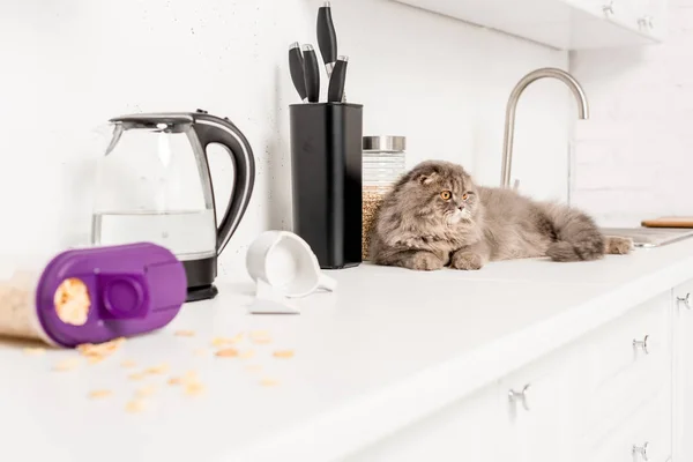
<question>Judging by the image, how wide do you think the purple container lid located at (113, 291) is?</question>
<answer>0.3 ft.</answer>
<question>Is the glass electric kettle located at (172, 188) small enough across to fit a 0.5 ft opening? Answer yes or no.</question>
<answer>No.</answer>
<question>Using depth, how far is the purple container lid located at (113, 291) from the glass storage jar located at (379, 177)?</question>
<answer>2.8 ft.</answer>
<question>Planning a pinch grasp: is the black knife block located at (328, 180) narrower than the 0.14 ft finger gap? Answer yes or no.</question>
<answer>No.</answer>
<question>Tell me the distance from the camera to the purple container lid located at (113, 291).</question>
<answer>4.2 ft.</answer>
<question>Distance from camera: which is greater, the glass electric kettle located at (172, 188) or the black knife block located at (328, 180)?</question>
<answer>The black knife block.</answer>
